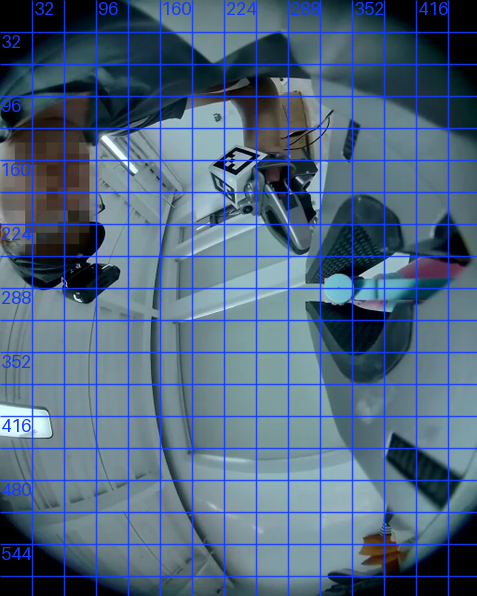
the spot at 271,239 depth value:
155 centimetres
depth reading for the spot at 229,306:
143 centimetres
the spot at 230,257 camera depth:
167 centimetres
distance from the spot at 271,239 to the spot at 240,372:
145 centimetres
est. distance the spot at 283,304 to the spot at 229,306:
54 centimetres
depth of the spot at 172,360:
138 centimetres
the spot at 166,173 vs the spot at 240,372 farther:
The spot at 166,173
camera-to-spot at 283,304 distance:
127 centimetres
